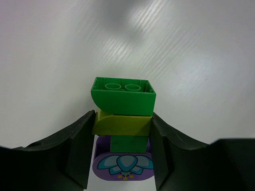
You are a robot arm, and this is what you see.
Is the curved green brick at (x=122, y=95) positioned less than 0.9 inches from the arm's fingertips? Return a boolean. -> false
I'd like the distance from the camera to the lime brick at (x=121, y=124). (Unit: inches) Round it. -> around 5 inches
